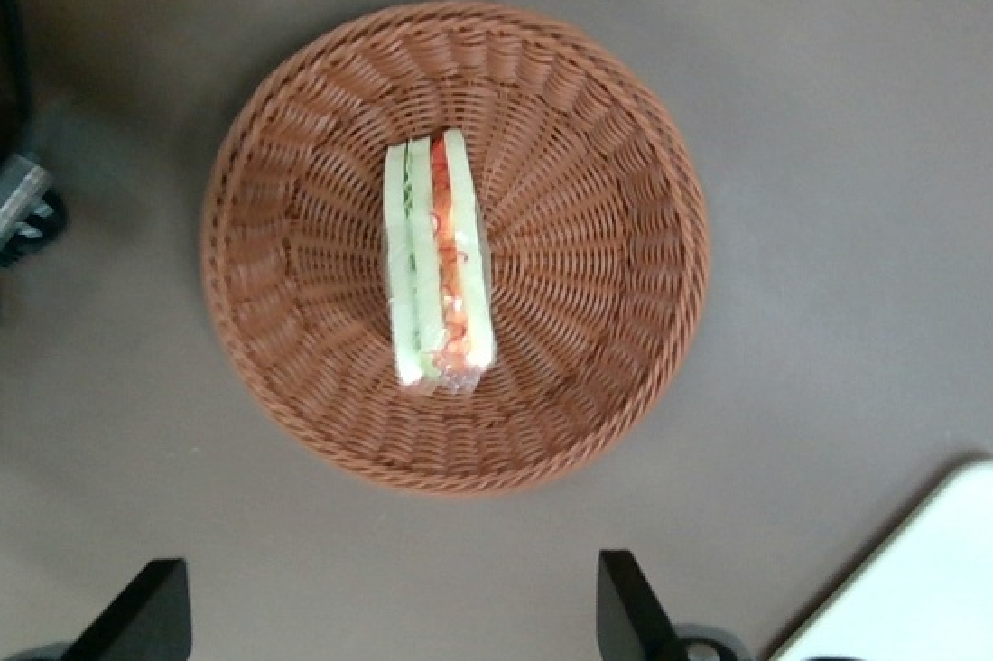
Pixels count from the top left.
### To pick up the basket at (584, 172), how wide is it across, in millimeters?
roughly 295 mm

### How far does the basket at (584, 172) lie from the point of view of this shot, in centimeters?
roughly 43.7 cm

